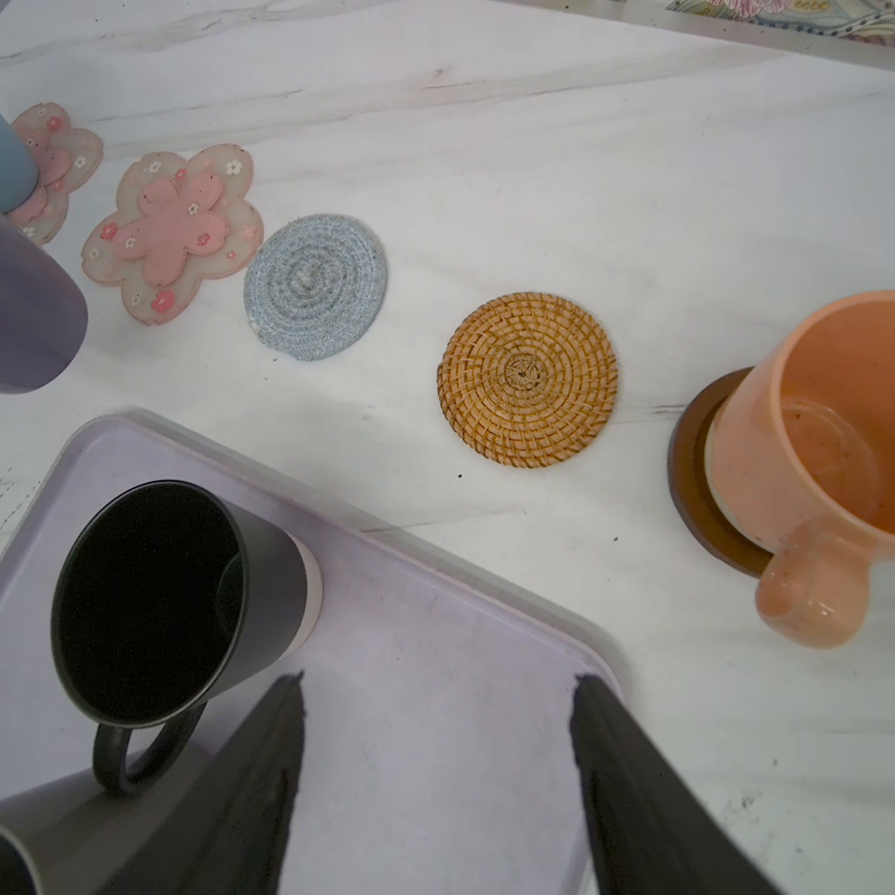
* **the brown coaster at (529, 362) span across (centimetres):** 11
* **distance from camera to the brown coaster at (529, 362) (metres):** 0.31
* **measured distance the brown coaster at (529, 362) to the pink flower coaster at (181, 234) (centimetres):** 29
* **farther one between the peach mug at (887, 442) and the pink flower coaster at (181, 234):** pink flower coaster
